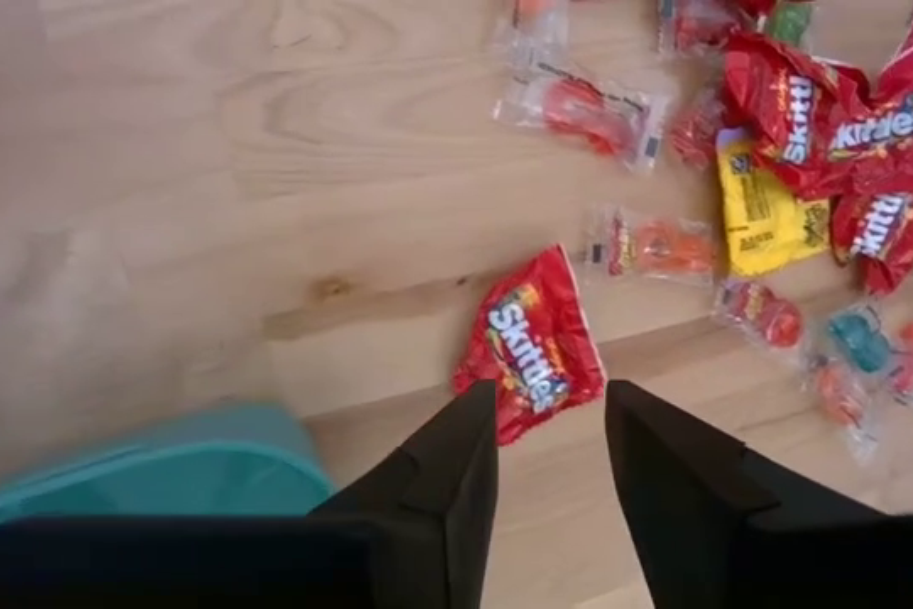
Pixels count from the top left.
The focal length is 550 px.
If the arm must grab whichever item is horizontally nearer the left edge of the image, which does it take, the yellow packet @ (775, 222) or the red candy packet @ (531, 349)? The red candy packet.
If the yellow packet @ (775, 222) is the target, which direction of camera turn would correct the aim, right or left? Right.
